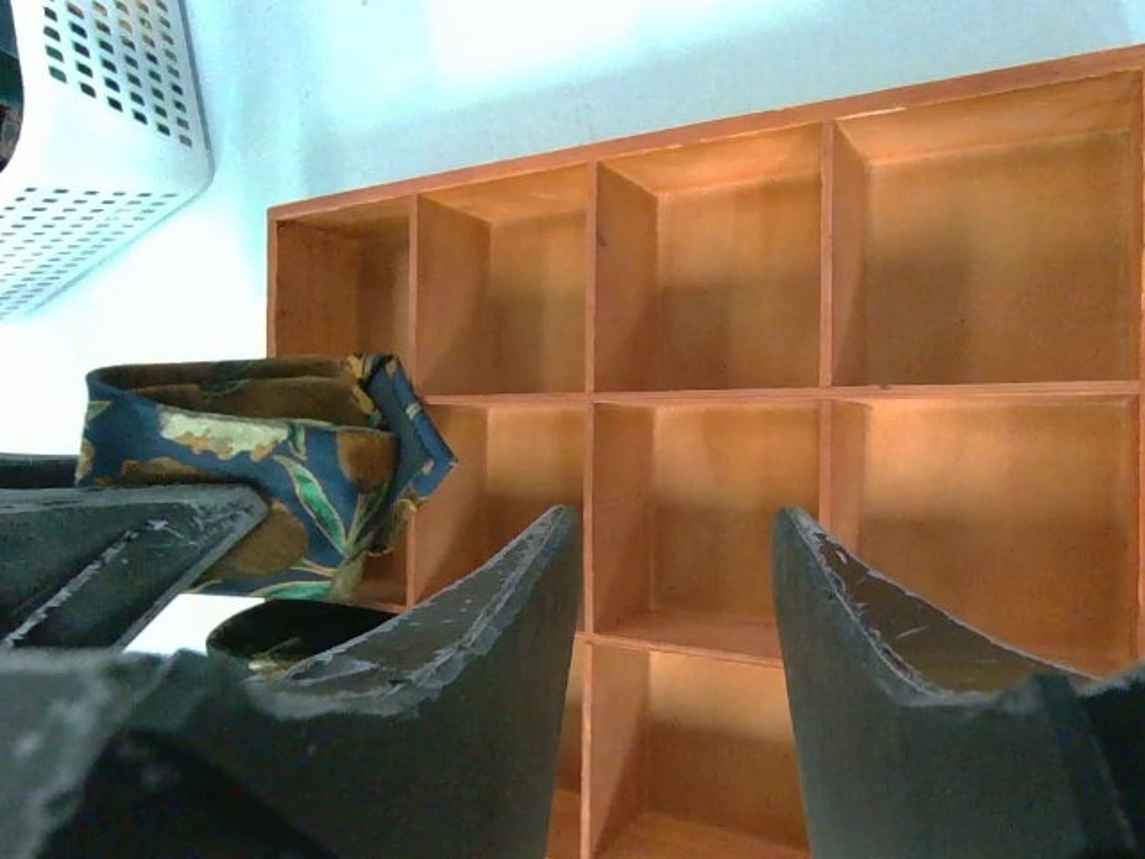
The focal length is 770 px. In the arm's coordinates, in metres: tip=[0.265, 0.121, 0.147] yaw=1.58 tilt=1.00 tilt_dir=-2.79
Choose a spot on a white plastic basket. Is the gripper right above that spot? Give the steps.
White plastic basket: at (108, 169)
Spot straight below the gripper: (845, 491)
Offset right in the picture ≈ -0.348 m
Offset up in the picture ≈ 0.155 m
Picture right, in the arm's axes = (cos(yaw), sin(yaw)) = (cos(1.58), sin(1.58)) = (-0.009, 1.000)
Picture up, in the arm's axes = (-sin(yaw), cos(yaw)) = (-1.000, -0.009)
Move = offset right × picture right + offset up × picture up = -0.348 × (-0.009, 1.000) + 0.155 × (-1.000, -0.009) = (-0.152, -0.349) m
Target = tip + move = (0.265, 0.121) + (-0.152, -0.349) = (0.113, -0.228) m
Distance to move = √((-0.152)² + (-0.349)²) = 0.381 m
Lined up (within 0.02 m)? 0.381 ≥ 0.02, so no
